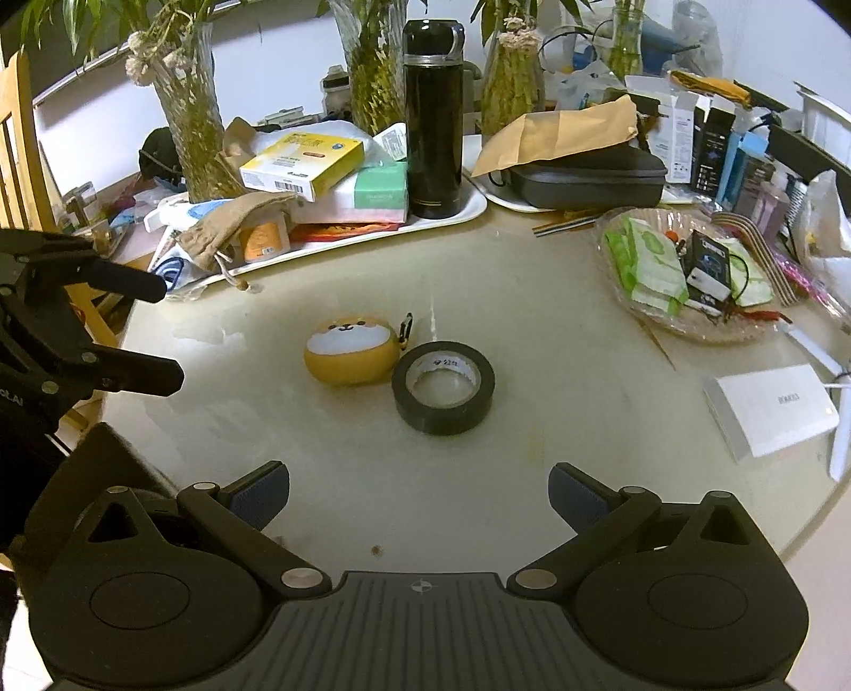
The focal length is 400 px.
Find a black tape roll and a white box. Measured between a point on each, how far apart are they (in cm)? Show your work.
Black tape roll: pixel (456, 418), depth ≈ 26.2 cm
White box: pixel (758, 397), depth ≈ 24.4 cm
Offset in the image plane ≈ 25.8 cm
Depth offset = 26.2 − 24.4 = 1.8 cm
Total distance = √(offset in the image plane² + depth offset²) = √(25.8² + 1.8²) = 25.9 cm
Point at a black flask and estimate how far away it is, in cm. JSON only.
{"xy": [432, 41], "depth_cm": 29.2}
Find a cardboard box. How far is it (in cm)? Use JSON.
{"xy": [306, 164], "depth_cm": 37.7}
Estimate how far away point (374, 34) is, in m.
0.371
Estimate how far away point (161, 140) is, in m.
0.595
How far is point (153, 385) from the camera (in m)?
0.148
